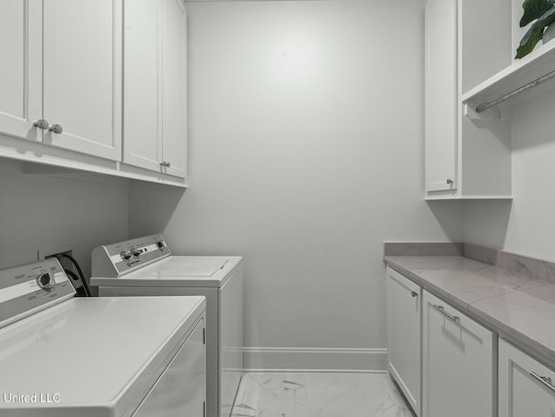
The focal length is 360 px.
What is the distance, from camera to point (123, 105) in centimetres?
155

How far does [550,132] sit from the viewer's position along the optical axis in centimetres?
170

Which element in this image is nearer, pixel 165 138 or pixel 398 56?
pixel 165 138

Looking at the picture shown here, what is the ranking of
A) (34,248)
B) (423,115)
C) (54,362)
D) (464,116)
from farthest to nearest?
(423,115) → (464,116) → (34,248) → (54,362)

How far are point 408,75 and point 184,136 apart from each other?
161cm

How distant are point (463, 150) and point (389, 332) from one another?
1267 mm

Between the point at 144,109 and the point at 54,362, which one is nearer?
the point at 54,362

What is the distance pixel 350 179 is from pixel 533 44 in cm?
128

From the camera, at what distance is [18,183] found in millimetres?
1488

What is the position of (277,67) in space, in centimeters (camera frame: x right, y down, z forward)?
(0, -99, 254)

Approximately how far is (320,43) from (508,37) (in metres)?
1.15

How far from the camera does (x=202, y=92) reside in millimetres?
2558

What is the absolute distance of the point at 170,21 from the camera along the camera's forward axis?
216 cm

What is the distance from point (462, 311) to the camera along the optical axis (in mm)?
1373

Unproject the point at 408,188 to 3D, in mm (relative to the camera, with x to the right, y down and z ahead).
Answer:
(924, -138, 2515)

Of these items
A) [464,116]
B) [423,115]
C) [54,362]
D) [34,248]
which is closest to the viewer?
[54,362]

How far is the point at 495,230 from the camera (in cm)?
216

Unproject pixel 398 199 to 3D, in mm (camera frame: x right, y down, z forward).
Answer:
(856, -62, 2519)

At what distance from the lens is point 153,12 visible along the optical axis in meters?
1.89

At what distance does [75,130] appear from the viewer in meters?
1.20

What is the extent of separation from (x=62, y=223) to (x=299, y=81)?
5.62 ft

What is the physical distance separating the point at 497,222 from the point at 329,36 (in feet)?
5.43

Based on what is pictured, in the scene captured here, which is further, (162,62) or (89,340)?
(162,62)
